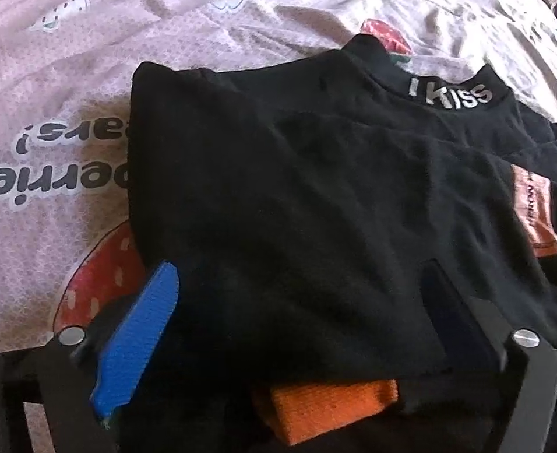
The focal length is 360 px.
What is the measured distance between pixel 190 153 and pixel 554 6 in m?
1.648

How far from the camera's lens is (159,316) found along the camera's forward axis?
0.099 metres

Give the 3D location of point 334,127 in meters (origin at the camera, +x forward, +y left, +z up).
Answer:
(0.188, -0.030, 0.053)

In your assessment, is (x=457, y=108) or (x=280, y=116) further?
(x=457, y=108)

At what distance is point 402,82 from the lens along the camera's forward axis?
0.226 m

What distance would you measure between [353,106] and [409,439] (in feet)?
0.606

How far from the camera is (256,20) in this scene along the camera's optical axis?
247mm

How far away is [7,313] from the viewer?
128mm

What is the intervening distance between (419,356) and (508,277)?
0.081 meters

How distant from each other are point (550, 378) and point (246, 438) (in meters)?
0.106

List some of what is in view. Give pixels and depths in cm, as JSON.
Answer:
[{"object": "folded black sweater", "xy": [298, 209], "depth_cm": 15.2}, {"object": "bed", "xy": [7, 150], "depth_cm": 15.8}]

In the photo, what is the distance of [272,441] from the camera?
0.399ft

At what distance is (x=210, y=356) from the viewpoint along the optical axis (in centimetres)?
12.1

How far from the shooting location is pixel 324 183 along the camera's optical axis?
16.4 cm

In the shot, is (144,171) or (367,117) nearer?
(144,171)

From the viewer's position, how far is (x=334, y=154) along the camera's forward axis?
177 mm

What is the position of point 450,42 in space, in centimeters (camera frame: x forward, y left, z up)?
(30.0, -17.5, 18.2)

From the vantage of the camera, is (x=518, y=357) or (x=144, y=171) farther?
(x=144, y=171)
